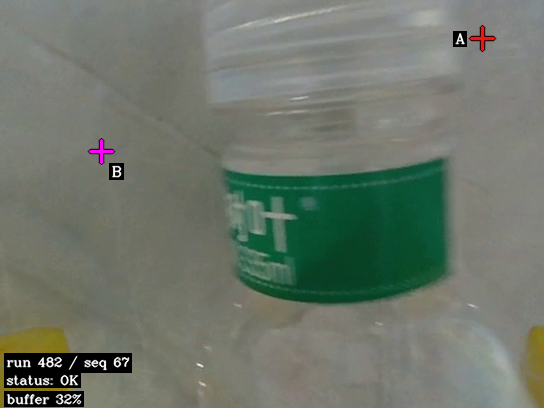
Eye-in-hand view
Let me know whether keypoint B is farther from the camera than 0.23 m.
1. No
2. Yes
1
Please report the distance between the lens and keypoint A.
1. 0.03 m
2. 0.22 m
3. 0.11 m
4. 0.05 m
3
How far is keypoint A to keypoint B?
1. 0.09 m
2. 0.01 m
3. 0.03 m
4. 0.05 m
1
